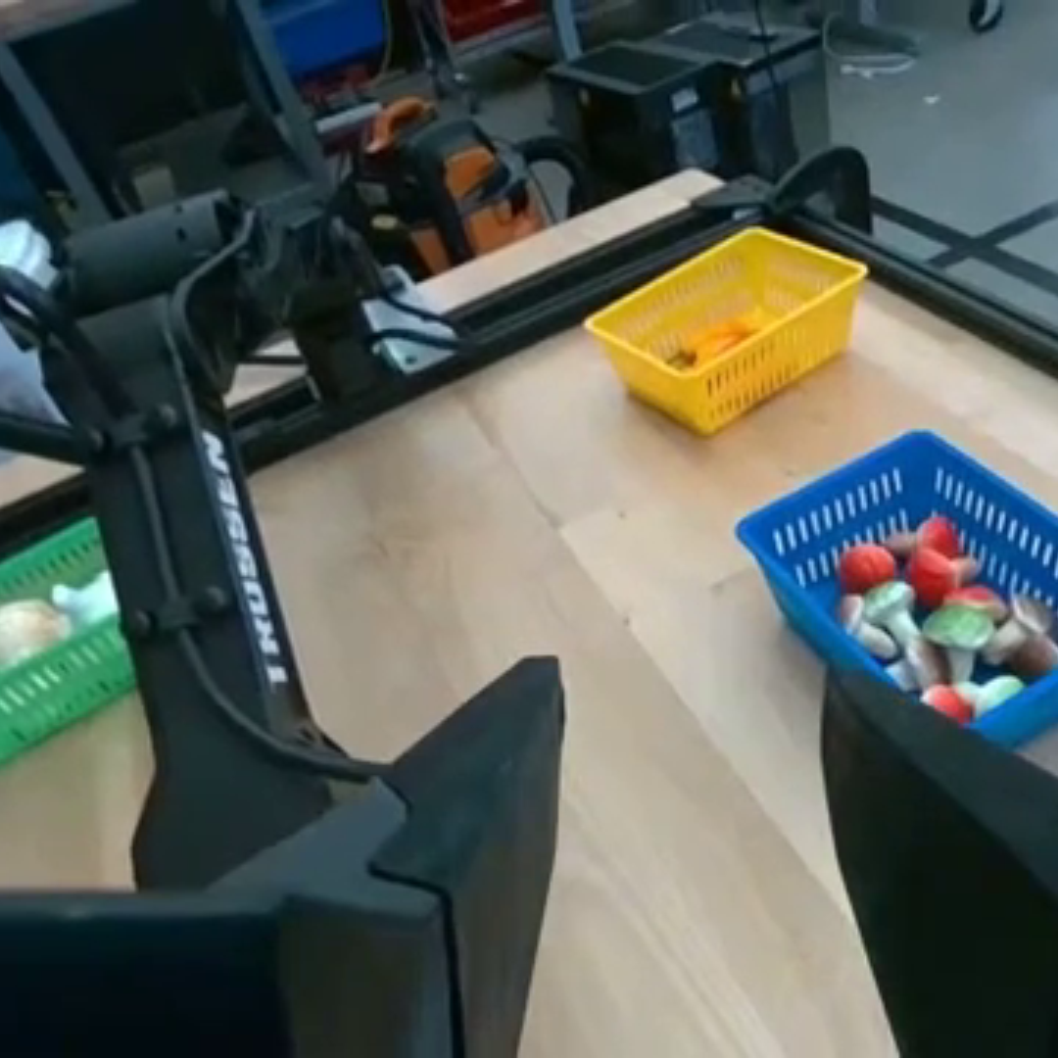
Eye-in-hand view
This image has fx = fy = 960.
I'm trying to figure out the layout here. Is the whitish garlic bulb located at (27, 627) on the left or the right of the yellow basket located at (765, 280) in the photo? Left
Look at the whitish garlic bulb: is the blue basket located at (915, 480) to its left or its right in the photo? Right
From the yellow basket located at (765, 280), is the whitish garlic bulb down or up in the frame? Down
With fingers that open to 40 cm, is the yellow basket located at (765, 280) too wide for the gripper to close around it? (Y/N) N
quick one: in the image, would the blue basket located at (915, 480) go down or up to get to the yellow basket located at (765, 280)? Up
